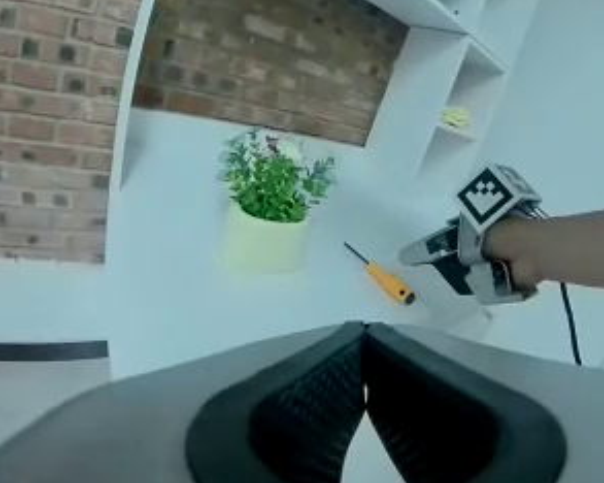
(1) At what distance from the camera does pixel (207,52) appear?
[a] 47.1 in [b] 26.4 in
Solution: b
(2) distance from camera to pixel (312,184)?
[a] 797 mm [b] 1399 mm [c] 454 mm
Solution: c
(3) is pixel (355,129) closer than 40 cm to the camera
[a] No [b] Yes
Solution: a
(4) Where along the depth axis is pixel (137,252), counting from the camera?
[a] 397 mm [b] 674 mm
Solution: a
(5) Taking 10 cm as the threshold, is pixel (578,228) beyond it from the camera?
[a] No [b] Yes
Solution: b
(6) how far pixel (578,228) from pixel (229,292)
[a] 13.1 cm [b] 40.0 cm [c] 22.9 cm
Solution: b
